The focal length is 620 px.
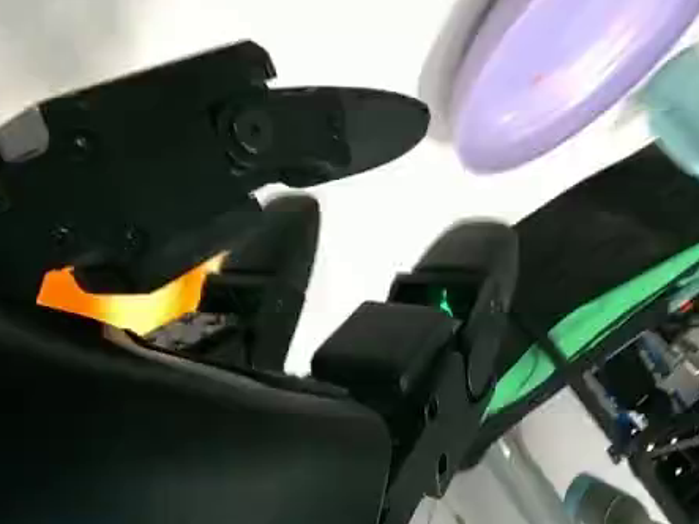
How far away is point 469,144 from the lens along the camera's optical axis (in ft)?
1.13

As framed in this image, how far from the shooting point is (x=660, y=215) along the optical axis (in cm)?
93.8

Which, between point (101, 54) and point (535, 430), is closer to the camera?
point (101, 54)

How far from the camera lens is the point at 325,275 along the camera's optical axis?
44.3 centimetres

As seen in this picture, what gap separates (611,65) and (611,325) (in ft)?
2.83

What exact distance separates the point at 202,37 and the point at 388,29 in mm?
84

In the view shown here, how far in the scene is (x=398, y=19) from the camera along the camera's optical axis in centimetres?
25.8

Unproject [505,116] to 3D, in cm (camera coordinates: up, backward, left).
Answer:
(8.9, -37.0, -9.5)

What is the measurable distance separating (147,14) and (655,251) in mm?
908

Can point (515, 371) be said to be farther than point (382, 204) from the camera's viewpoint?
Yes

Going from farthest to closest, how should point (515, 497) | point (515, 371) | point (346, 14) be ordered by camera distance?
point (515, 497)
point (515, 371)
point (346, 14)

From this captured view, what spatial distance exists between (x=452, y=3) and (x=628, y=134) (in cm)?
38.8

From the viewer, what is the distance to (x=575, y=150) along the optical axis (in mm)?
529

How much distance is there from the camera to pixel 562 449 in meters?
1.67

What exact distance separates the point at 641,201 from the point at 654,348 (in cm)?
474.2

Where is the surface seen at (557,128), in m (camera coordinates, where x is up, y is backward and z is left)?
(0.090, -0.407, -0.140)

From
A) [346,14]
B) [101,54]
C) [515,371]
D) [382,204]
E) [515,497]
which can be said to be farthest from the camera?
[515,497]

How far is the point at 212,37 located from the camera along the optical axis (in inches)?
8.47

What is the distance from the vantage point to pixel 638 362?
503.2 centimetres

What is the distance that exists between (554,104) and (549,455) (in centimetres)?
149.6

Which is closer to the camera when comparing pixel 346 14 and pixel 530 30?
pixel 346 14

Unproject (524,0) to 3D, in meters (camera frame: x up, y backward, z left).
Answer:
(0.113, -0.261, -0.075)

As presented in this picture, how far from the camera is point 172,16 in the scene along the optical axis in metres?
0.20
